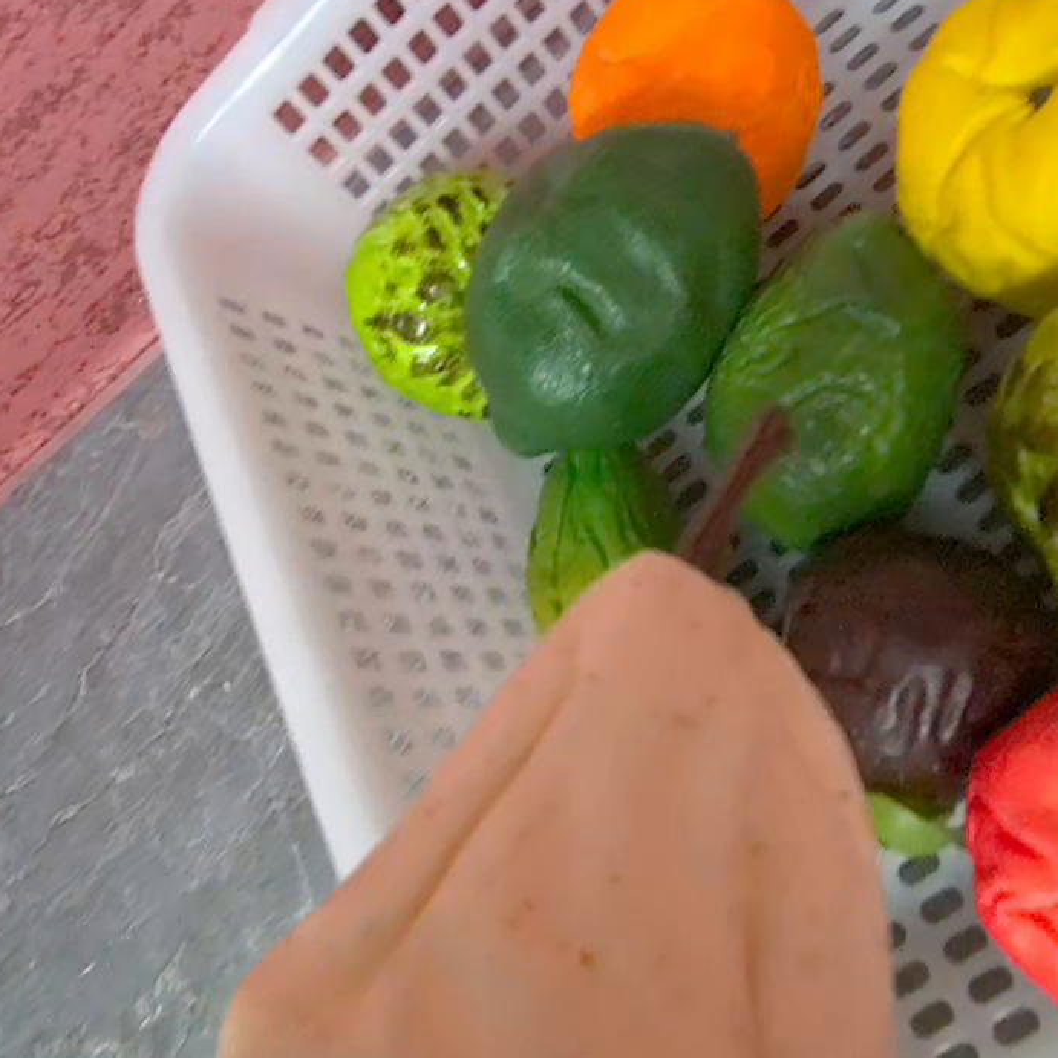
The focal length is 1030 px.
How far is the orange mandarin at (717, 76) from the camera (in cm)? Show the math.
Physical size ~ 6.8 cm
Edges: (594, 26), (818, 117)
Apparent size = sqrt((818 - 594)**2 + (117 - 26)**2) = 242 px
Distance = focal length * physical size / apparent size = 1030 * 6.8 / 242 = 28.9 cm
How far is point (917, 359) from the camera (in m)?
0.234
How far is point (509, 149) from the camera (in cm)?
33.5
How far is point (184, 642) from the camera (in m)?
0.405
